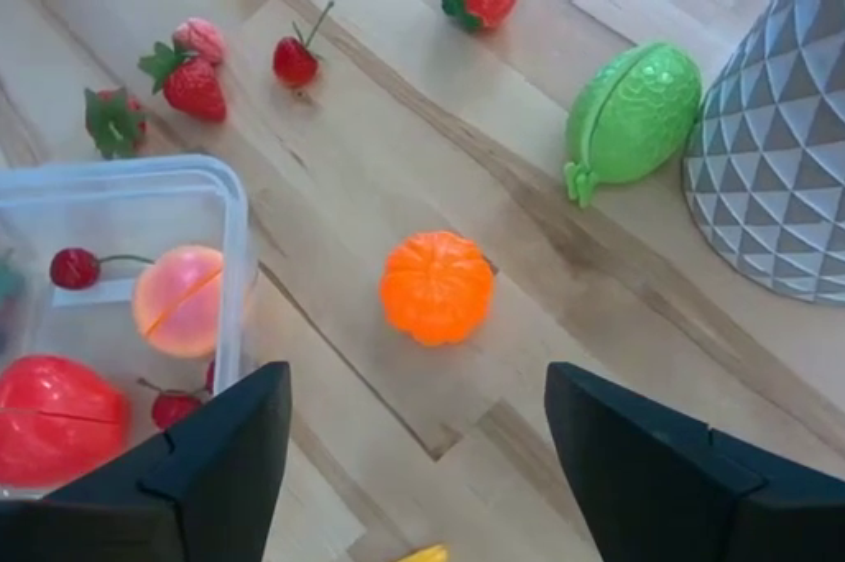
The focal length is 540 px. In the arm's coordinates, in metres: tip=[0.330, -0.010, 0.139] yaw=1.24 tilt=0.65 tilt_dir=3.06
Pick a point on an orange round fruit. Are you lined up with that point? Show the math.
Orange round fruit: at (436, 288)
Spot straight below the gripper: (462, 418)
Offset right in the image ≈ -0.008 m
Offset up in the image ≈ 0.054 m
Image right, in the arm's axes = (cos(yaw), sin(yaw)) = (cos(1.24), sin(1.24)) = (0.325, 0.946)
Image up, in the arm's axes = (-sin(yaw), cos(yaw)) = (-0.946, 0.325)
Move = offset right × image right + offset up × image up = -0.008 × (0.325, 0.946) + 0.054 × (-0.946, 0.325) = (-0.054, 0.010) m
Target = tip + move = (0.330, -0.010) + (-0.054, 0.010) = (0.276, 0.000) m
Length of the move = √((-0.054)² + 0.010²) = 0.055 m
Lined up (within 0.02 m)? 0.055 ≥ 0.02, so no
